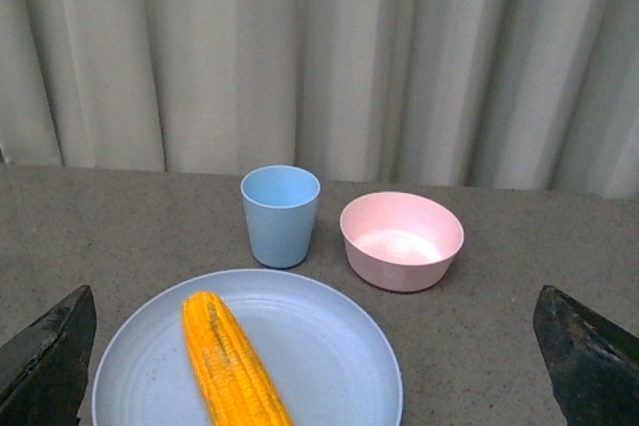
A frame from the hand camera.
Input: The corn is the target. How far do I shift sideways and vertically to align? Round it.
Output: left by 1 cm, then down by 23 cm
Input: Along the gripper's pointing direction, would the corn lie beyond a 5 cm advance? (yes/no)
Output: yes
